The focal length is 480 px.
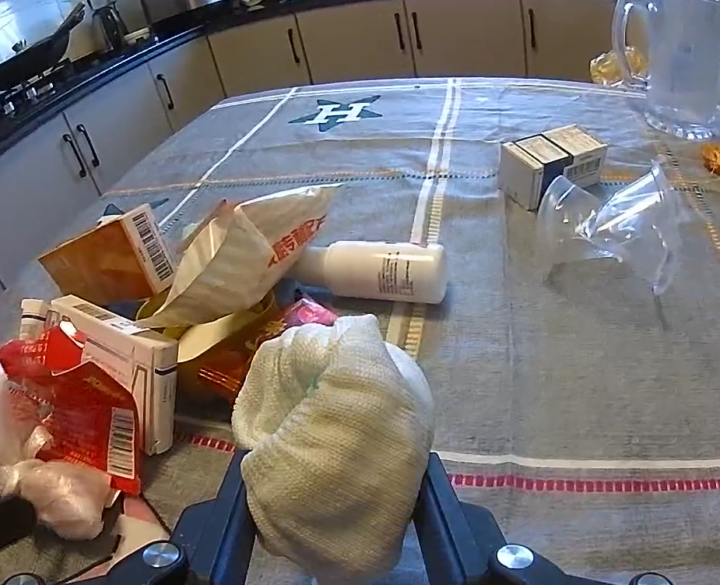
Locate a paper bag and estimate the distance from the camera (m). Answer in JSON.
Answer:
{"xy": [231, 260], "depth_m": 0.188}

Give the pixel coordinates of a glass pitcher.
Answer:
(692, 58)

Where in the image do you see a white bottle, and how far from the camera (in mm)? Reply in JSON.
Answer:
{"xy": [387, 269], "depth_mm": 234}

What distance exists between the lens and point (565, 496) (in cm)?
15.4

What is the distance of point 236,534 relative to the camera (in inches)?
3.16

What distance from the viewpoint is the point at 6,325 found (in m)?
0.291

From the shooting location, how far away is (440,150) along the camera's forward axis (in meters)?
0.387

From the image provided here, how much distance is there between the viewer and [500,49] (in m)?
1.339

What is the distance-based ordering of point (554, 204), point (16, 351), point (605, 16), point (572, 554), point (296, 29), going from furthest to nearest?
point (296, 29)
point (605, 16)
point (554, 204)
point (16, 351)
point (572, 554)

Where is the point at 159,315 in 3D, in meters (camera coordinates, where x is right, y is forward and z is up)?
(-0.083, 0.185, -0.008)

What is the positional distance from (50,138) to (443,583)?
1.245 m

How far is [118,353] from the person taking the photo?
0.637 feet

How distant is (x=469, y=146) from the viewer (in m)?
0.387

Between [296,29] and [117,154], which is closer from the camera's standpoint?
[117,154]

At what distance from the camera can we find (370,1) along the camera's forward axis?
1.347 metres

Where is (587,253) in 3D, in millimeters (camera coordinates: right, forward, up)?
(120, 233, 23)

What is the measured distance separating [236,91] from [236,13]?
0.311 m

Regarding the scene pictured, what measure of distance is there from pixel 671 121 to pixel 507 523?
44.1 cm

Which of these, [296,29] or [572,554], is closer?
[572,554]

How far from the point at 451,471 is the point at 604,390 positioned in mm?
79
